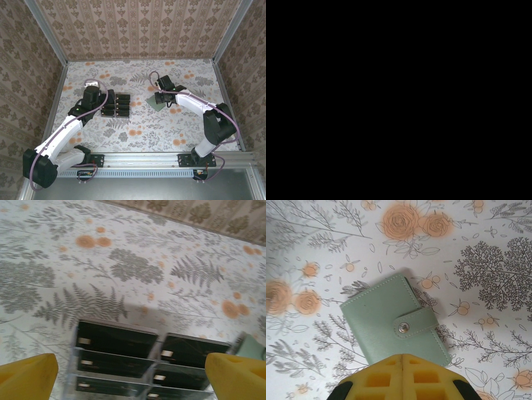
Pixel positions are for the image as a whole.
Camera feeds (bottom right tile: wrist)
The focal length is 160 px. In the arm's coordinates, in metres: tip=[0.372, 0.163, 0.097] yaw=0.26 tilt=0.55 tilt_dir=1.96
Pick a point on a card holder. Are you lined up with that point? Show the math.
Card holder: pixel (386, 321)
Going straight down, the gripper lands at: (406, 343)
Error right in the picture ≈ -0.019 m
Error up in the picture ≈ 0.022 m
Picture right, in the arm's axes = (cos(yaw), sin(yaw)) = (cos(0.26), sin(0.26)) = (0.966, 0.257)
Picture up, in the arm's axes = (-sin(yaw), cos(yaw)) = (-0.257, 0.966)
Move = error right * picture right + error up * picture up = -0.019 * (0.966, 0.257) + 0.022 * (-0.257, 0.966) = (-0.024, 0.016) m
New position = tip + move = (0.372, 0.163) + (-0.024, 0.016) = (0.348, 0.179) m
Distance to move = sqrt((-0.024)^2 + 0.016^2) = 0.029 m
Lined up (within 0.02 m)? 0.029 >= 0.02, so no
